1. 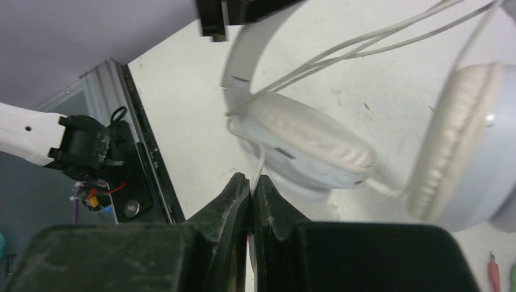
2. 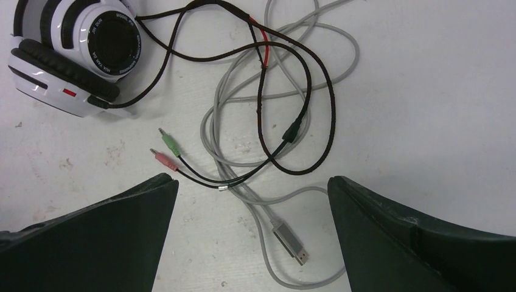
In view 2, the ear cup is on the left.
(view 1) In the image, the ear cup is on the right.
